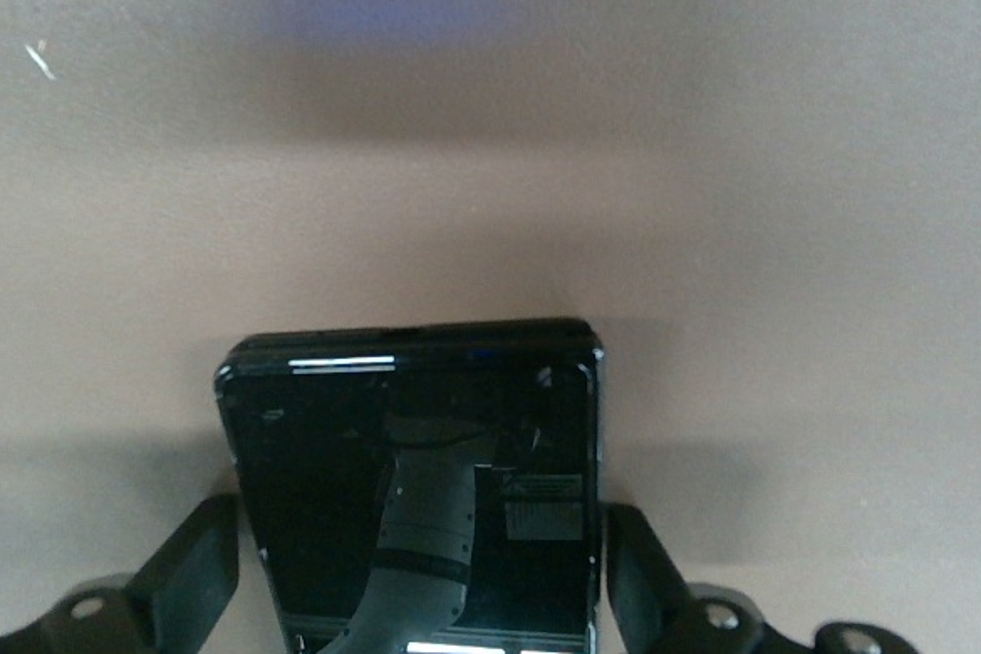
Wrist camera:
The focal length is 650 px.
[request] Estimate the straight-line distance from the gripper tips to the phone near (418,463).
[reply] about 4.6 centimeters
